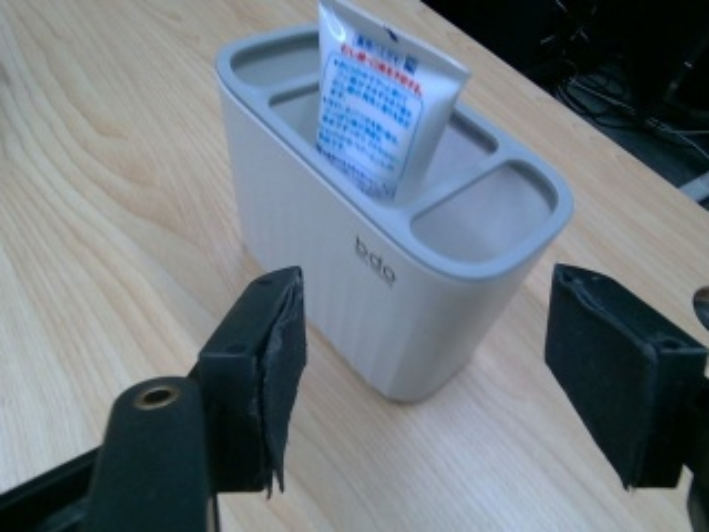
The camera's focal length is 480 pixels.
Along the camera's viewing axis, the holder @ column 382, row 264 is 166 mm out.
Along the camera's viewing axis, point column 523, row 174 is 191 mm out.
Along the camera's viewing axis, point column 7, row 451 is 209 mm out.
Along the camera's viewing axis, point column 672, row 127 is 1733 mm out.
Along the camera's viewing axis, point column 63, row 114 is 340 mm out.
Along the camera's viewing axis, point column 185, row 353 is 243 mm out.
